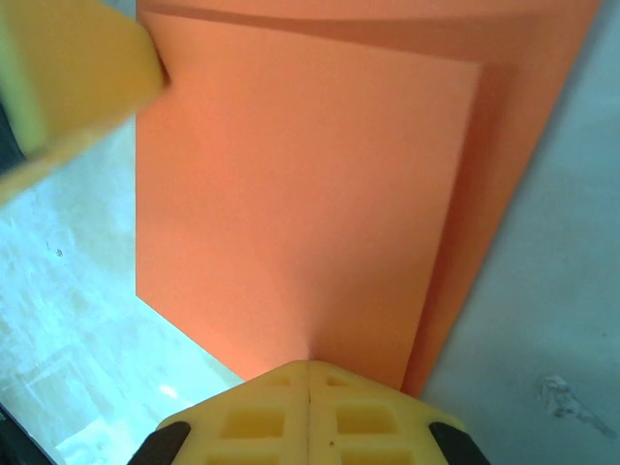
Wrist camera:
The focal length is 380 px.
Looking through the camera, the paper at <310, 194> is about 7.8 centimeters away.
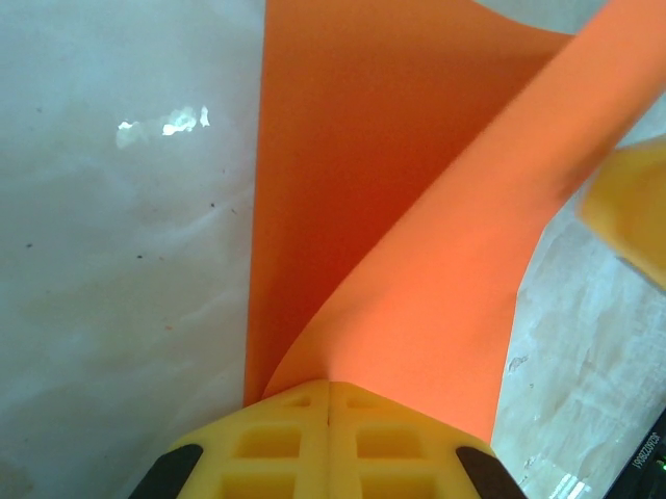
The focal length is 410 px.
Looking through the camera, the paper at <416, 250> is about 9.9 centimeters away.
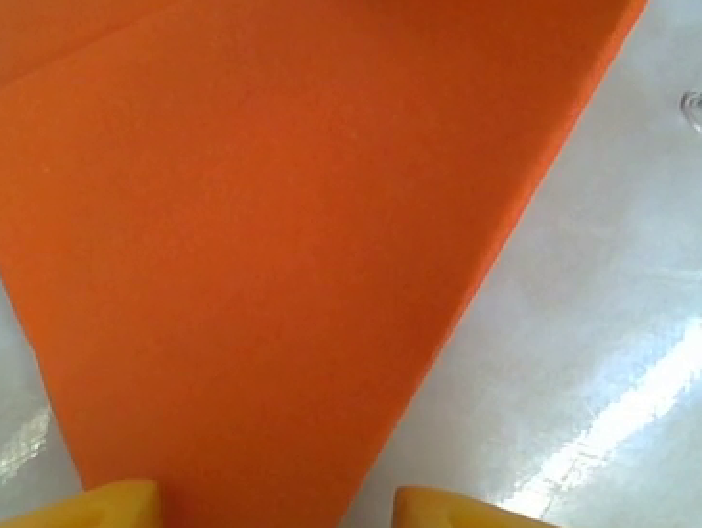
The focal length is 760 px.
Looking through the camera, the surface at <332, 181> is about 10.0 centimeters away.
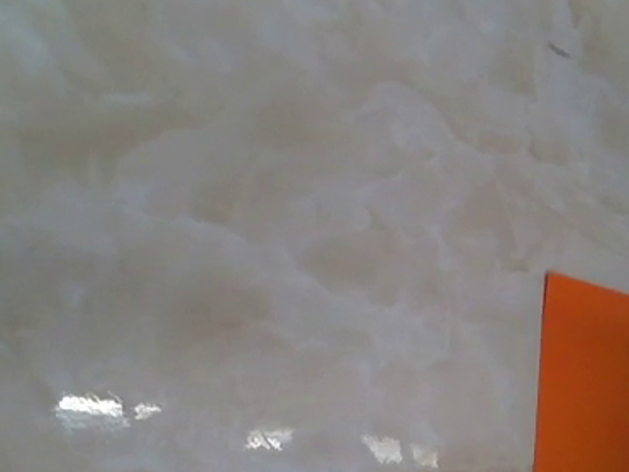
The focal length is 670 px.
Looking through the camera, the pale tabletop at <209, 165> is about 19.1 centimeters away.
